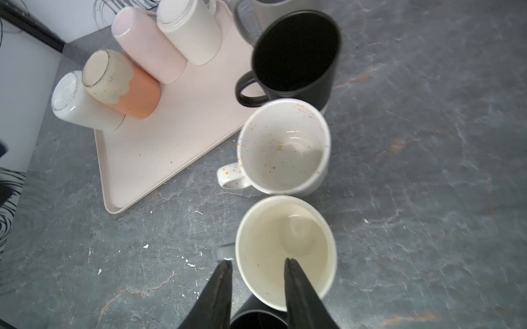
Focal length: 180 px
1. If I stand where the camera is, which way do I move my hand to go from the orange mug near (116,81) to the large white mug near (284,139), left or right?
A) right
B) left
A) right
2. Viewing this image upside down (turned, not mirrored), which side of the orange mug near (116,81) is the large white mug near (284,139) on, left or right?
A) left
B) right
A) left
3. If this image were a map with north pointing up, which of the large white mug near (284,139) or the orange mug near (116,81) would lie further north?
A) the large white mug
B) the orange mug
B) the orange mug
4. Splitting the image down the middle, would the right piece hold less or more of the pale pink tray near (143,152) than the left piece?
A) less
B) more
A) less
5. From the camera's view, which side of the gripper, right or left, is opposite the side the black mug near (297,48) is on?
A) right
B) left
B) left
